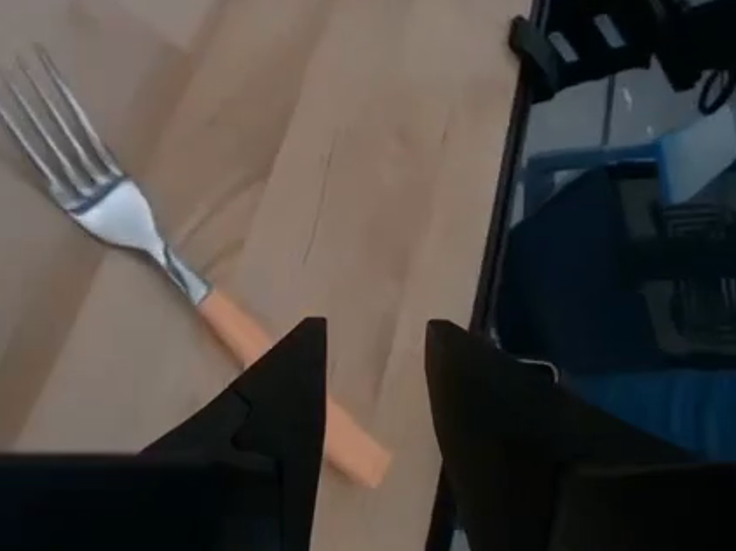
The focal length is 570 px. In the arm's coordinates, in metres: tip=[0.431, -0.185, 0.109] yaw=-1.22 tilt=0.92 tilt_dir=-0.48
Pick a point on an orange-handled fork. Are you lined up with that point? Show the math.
Orange-handled fork: pixel (96, 194)
Where the gripper would land if lowered straight down: (135, 359)
Error right in the image: about -0.020 m
Error up in the image: about 0.051 m
Image right, in the arm's axes = (cos(yaw), sin(yaw)) = (cos(-1.22), sin(-1.22)) = (0.344, -0.939)
Image up, in the arm's axes = (-sin(yaw), cos(yaw)) = (0.939, 0.344)
Move = error right * image right + error up * image up = -0.020 * (0.344, -0.939) + 0.051 * (0.939, 0.344) = (0.041, 0.036) m
Goal = tip + move = (0.431, -0.185) + (0.041, 0.036) = (0.472, -0.149) m
Distance to move = sqrt(0.041^2 + 0.036^2) = 0.055 m
Lined up (within 0.02 m)? 0.055 >= 0.02, so no
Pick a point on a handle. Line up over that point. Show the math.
Handle: pixel (356, 454)
Where the gripper would land if lowered straight down: (135, 359)
Error right in the image: about 0.096 m
Error up in the image: about -0.038 m
Image right, in the arm's axes = (cos(yaw), sin(yaw)) = (cos(-1.22), sin(-1.22)) = (0.344, -0.939)
Image up, in the arm's axes = (-sin(yaw), cos(yaw)) = (0.939, 0.344)
Move = error right * image right + error up * image up = 0.096 * (0.344, -0.939) + (-0.038) * (0.939, 0.344) = (-0.003, -0.103) m
Goal = tip + move = (0.431, -0.185) + (-0.003, -0.103) = (0.428, -0.288) m
Distance to move = sqrt((-0.003)^2 + (-0.103)^2) = 0.103 m
Lined up to begin with (within 0.02 m)? 0.103 >= 0.02, so no
